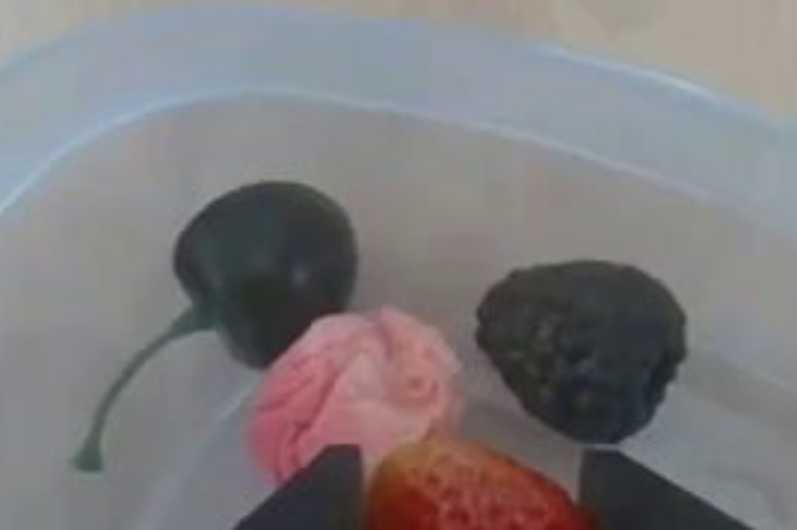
A crop window starts centred on the image; to move it farther from the dark blackberry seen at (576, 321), should it slide right or left? Return JSON.
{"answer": "left"}

To protect a centred gripper from the dark blackberry, on which side should a bumper pad go, left or right? Return JSON.
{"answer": "right"}

